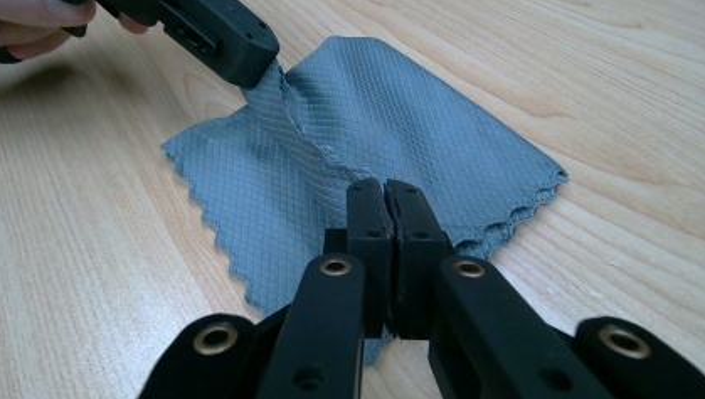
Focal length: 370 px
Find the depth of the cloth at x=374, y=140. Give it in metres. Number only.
0.141
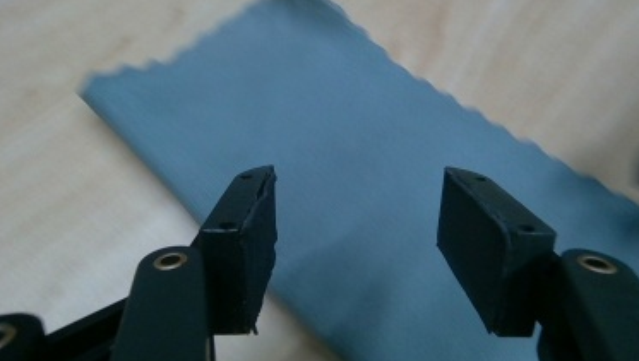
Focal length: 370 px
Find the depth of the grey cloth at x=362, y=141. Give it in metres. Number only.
0.163
